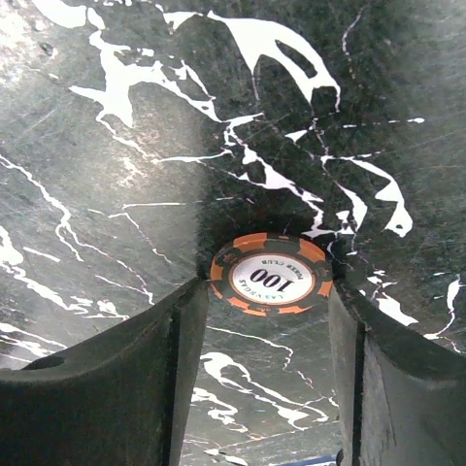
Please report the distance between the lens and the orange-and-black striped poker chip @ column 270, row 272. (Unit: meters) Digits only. 0.134
